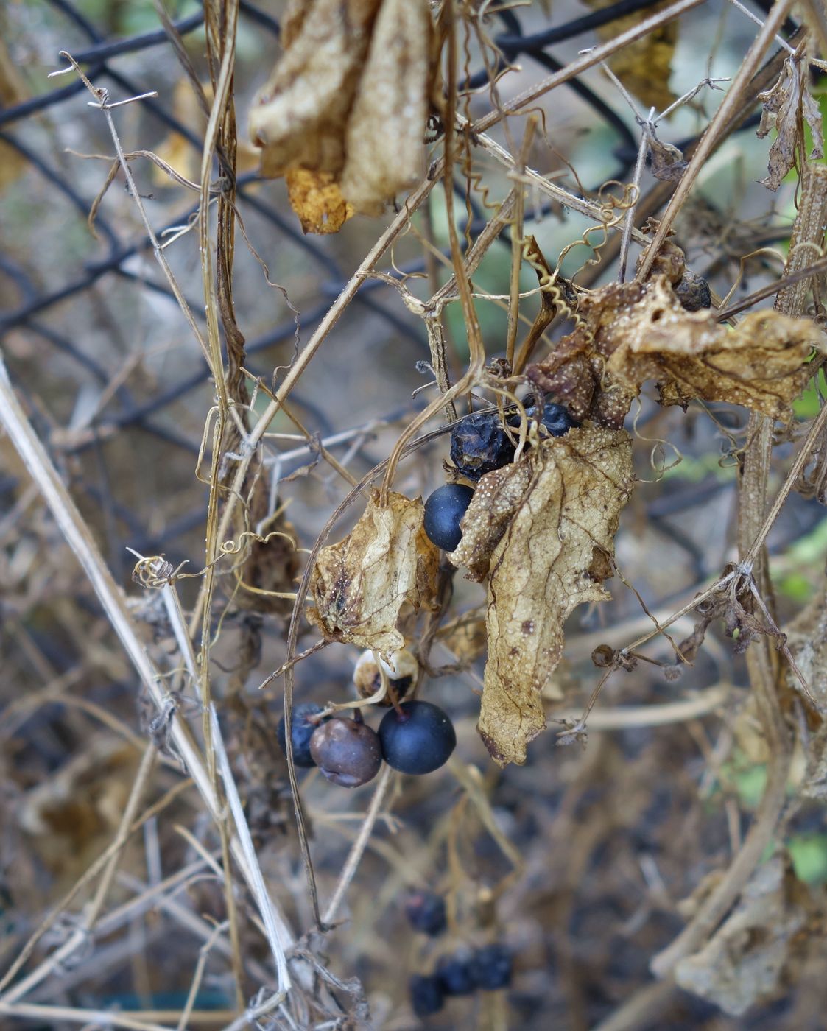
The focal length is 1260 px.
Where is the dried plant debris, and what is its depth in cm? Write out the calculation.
Location: (541, 569)
Endpoints: (492, 755), (582, 427)
Span in the image = sqrt((582 - 492)^2 + (755 - 427)^2) = 340 px
Actual span ≈ 3.5 cm
Depth = focal length * actual span / span in the image = 1260 * 3.5 / 340 = 13.0 cm
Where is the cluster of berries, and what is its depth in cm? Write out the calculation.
Location: (369, 747)
Endpoints: (278, 742), (456, 739)
Span in the image = sqrt((456 - 278)^2 + (742 - 739)^2) = 178 px
Actual span ≈ 2.1 cm
Depth = focal length * actual span / span in the image = 1260 * 2.1 / 178 = 14.9 cm
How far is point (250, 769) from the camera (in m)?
0.174
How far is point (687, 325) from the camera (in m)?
0.118
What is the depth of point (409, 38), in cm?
11.2
